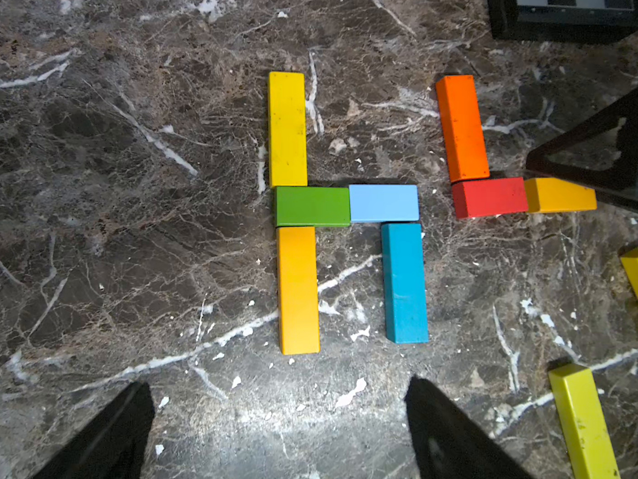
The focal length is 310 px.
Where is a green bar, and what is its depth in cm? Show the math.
Pixel: (307, 206)
Edges: (276, 206), (349, 206)
Apparent size = 349 - 276 = 73 px
True size ≈ 6.0 cm
Depth = focal length · true size / apparent size = 310 · 6.0 / 73 = 25.5 cm
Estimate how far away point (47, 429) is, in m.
0.217
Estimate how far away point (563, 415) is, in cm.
26.4
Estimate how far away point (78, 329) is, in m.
0.227
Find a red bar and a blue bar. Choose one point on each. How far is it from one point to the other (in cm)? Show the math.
Red bar: pixel (489, 196), depth ≈ 26.8 cm
Blue bar: pixel (401, 236), depth ≈ 25.3 cm
Offset in the image plane ≈ 8.9 cm
Depth offset = 26.8 - 25.3 = 1.5 cm
Straight-line distance = √(offset in the image plane² + depth offset²) = √(8.9² + 1.5²) = 9.0 cm
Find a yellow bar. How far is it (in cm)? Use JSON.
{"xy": [583, 424], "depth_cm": 25.5}
